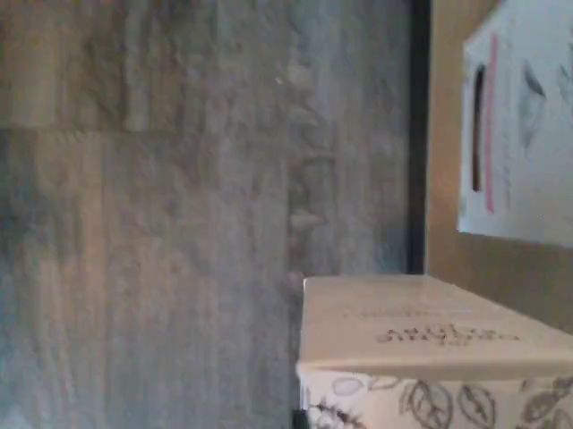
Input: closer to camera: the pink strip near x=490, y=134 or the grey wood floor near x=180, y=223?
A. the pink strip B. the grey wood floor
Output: A
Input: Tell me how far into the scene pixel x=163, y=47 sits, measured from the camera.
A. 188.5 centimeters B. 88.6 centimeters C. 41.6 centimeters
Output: C
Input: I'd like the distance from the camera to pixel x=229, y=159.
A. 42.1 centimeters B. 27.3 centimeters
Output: A
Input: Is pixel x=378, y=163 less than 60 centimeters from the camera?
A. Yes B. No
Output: A
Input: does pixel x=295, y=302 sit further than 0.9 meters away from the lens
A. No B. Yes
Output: A
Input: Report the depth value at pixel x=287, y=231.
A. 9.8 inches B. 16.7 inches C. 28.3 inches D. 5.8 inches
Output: B
